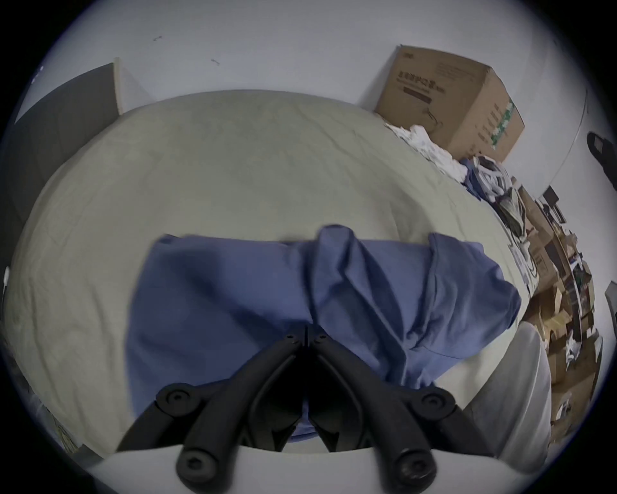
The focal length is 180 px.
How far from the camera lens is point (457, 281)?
14.5 centimetres

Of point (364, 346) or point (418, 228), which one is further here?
point (418, 228)

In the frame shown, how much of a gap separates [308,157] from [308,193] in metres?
0.10

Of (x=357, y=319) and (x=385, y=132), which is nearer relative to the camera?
(x=357, y=319)

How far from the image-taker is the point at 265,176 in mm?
225

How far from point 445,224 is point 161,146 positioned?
549mm

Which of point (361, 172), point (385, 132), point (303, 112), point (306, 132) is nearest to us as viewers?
point (361, 172)

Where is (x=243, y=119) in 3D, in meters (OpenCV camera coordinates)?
(-0.153, -0.301, 0.345)

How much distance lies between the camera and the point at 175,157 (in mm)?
221

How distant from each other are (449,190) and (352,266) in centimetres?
44.4

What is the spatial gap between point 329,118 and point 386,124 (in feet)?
1.08

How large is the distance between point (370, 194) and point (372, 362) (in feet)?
0.73

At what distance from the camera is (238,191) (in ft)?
0.66

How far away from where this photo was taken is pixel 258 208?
190mm

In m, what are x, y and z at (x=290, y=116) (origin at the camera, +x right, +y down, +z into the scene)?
(-0.050, -0.352, 0.406)

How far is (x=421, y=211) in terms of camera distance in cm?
26.7

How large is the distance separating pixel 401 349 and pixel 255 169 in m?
0.26

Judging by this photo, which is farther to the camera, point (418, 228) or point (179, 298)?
point (418, 228)

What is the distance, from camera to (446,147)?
19.38 inches

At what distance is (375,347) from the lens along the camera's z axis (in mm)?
114

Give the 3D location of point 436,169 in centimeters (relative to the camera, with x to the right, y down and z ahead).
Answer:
(40.4, -24.8, 45.1)

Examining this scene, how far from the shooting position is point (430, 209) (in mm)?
278

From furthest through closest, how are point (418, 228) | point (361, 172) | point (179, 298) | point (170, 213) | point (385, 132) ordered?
1. point (385, 132)
2. point (361, 172)
3. point (418, 228)
4. point (170, 213)
5. point (179, 298)
